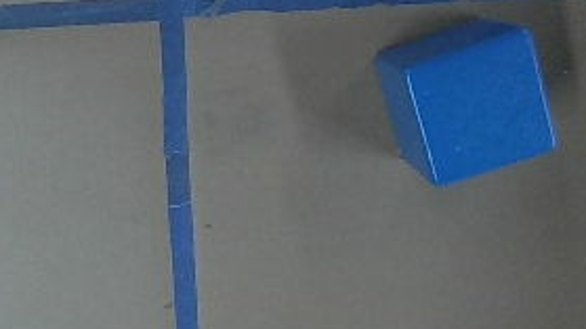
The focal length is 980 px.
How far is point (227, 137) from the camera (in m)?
0.414
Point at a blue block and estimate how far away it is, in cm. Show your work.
Pixel: (467, 103)
Edge pixels: (393, 121), (541, 79)
Size in the image = √((541 − 393)² + (121 − 79)²) = 154 px
Actual size ≈ 5.8 cm
Depth = focal length × actual size / size in the image = 980 × 5.8 / 154 = 36.9 cm
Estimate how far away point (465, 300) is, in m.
0.438
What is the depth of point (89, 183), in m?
0.417
